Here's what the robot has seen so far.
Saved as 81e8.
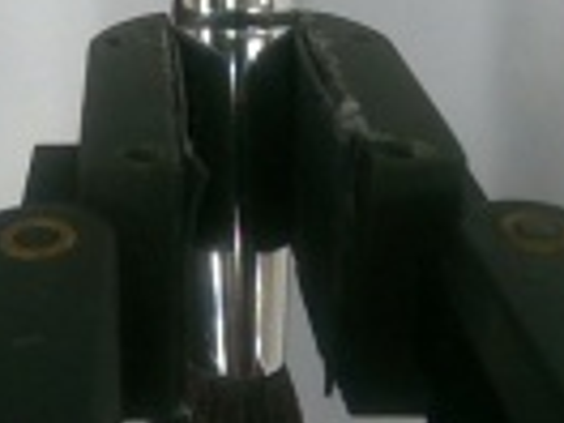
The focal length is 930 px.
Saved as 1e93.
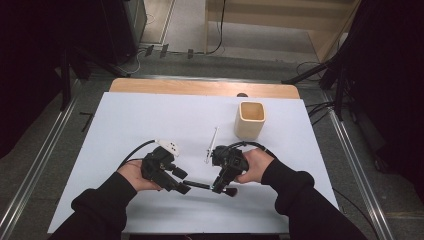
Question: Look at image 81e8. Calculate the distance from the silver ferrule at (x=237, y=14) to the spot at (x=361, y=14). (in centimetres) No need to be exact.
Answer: 7 cm

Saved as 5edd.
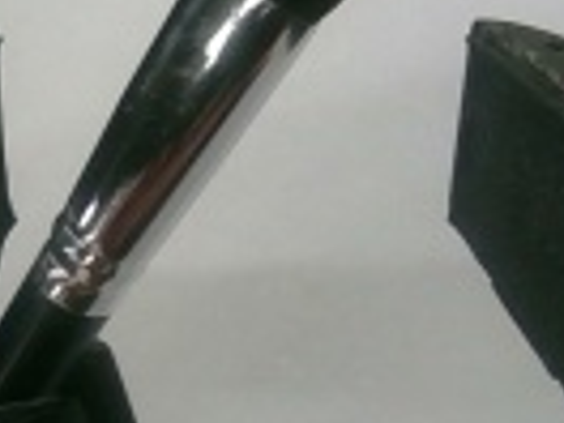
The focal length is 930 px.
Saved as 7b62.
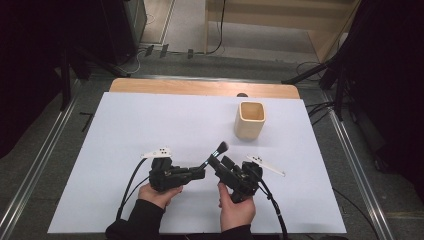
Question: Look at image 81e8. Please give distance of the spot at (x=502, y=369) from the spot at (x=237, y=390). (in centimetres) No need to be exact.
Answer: Roughly 3 cm.

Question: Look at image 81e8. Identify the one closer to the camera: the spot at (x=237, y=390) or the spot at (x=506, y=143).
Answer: The spot at (x=237, y=390) sits closer.

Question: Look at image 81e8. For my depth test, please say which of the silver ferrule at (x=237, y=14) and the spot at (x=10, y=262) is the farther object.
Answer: The silver ferrule at (x=237, y=14) is further away.

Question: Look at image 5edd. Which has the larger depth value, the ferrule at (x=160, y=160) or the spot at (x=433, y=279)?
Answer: Farther: the spot at (x=433, y=279)

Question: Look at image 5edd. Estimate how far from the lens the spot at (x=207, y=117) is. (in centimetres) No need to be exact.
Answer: 11 cm.

